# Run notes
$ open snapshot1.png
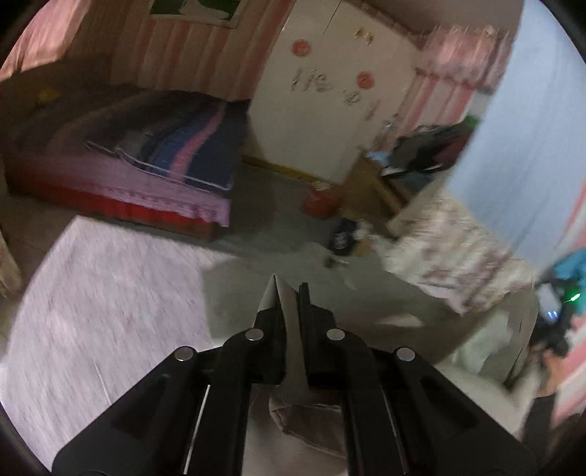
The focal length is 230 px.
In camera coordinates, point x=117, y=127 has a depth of 3.1ft.
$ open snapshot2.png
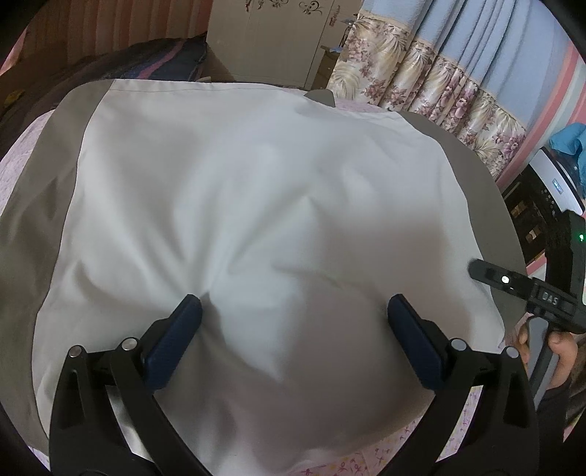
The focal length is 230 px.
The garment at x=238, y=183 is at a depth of 0.5ft.
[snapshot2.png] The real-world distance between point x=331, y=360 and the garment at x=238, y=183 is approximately 0.4ft.
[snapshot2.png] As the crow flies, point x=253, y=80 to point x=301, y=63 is 1.9ft.
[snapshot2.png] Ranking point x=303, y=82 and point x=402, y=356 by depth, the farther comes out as point x=303, y=82.
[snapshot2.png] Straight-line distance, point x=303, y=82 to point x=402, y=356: 9.2ft.
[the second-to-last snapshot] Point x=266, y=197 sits 6.7ft from the camera.
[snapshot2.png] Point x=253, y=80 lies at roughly 6.8ft from the camera.
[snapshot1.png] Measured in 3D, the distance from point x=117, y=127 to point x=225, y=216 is 3.1ft.
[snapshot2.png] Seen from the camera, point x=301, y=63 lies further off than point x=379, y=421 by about 6.3ft.
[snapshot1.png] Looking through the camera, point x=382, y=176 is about 5.1ft away.
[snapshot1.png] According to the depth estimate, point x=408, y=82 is 6.4ft from the camera.
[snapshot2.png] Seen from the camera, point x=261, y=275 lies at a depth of 0.4ft.
